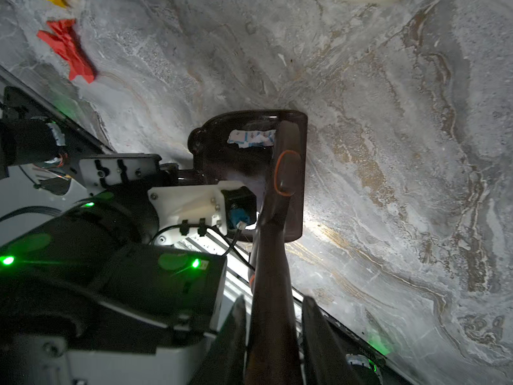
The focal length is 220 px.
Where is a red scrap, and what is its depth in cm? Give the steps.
Location: (62, 42)
Endpoints: (53, 21), (74, 77)
Size in pixels = √((74 − 53)² + (77 − 21)²) = 60 px
Physical size ≈ 7.9 cm
Distance from the camera = focal length × physical size / size in pixels = 220 × 7.9 / 60 = 29.0 cm
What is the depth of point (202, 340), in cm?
9.9
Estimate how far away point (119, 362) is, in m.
0.089
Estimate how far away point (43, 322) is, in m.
0.088
